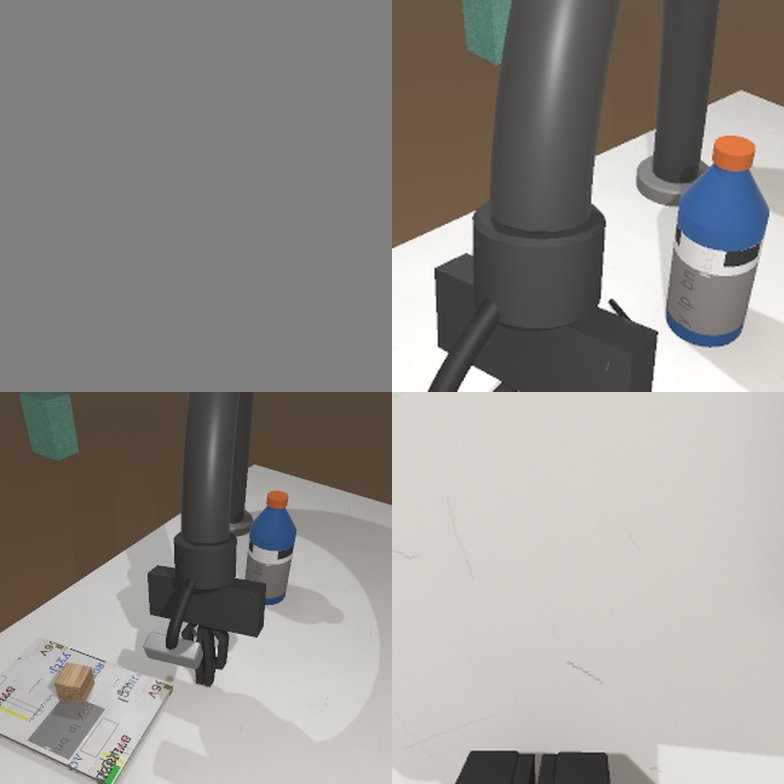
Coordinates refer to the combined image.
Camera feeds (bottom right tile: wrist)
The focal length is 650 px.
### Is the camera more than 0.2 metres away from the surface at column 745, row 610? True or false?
false

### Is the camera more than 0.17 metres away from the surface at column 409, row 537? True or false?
false

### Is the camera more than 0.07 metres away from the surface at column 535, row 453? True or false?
true

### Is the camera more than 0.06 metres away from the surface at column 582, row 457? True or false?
true

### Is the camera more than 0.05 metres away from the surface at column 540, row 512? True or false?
true

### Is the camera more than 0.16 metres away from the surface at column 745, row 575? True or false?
false

